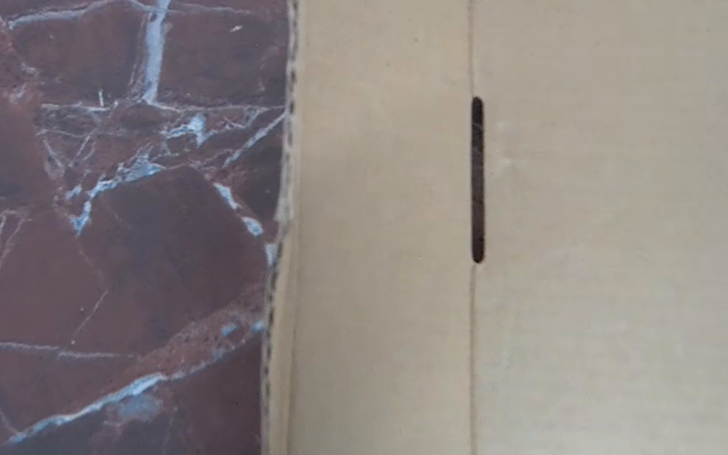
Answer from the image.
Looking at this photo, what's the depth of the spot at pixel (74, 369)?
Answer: I'd estimate 154 millimetres.
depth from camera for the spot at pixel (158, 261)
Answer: Somewhere near 158 millimetres.
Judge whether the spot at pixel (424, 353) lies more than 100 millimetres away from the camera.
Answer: Yep.
